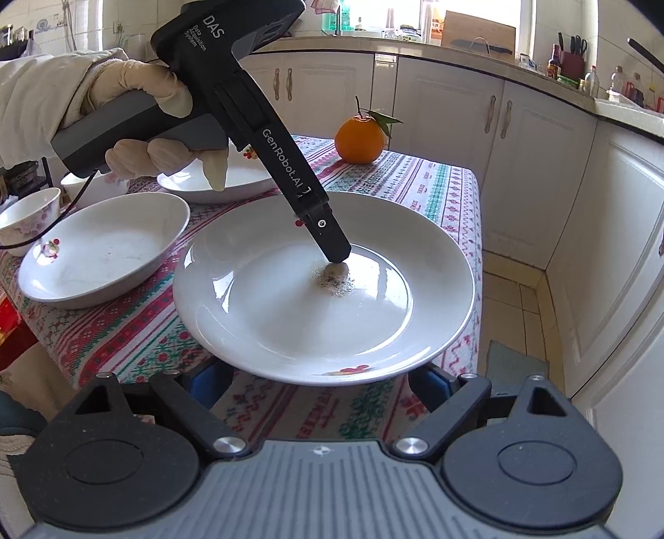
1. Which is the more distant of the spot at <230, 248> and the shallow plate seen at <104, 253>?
The shallow plate seen at <104, 253>.
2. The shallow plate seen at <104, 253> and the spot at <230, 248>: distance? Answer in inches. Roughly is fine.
About 7 inches.
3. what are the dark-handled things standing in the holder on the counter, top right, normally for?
cutting food
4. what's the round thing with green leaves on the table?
It's an orange, or a similar citrus fruit, with its leaves still on.
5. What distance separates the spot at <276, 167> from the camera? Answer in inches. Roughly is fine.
About 6 inches.
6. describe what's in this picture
A gloved hand holds a black handheld tool over a small pile of specks in a white dish on a patterned tablecloth, with kitchen cabinets and a counter behind and gripper parts at the bottom.
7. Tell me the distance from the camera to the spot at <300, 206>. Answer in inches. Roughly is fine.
About 6 inches.
